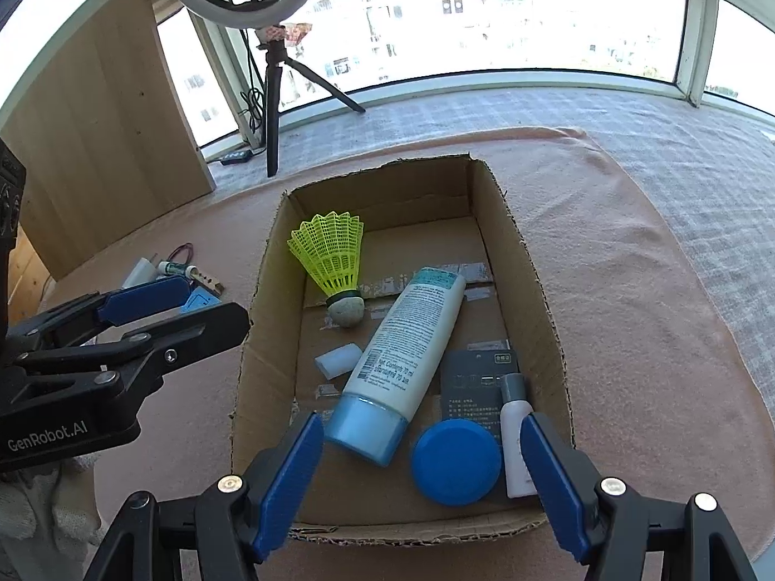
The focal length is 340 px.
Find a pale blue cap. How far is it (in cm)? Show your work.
Position in the image: (361, 426)
Edges: (333, 411), (398, 443)
Apparent size = √((398 - 333)² + (443 - 411)²) = 72 px
Actual size ≈ 4.1 cm
Depth = focal length · actual size / apparent size = 340 · 4.1 / 72 = 19.4 cm
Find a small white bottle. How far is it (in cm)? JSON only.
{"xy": [516, 408], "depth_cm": 18.7}
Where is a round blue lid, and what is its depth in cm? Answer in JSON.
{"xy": [457, 458], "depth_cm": 17.7}
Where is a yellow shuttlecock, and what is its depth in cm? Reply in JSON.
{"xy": [324, 245], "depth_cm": 23.9}
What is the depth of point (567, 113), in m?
0.419
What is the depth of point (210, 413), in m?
0.240
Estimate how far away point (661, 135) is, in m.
0.379
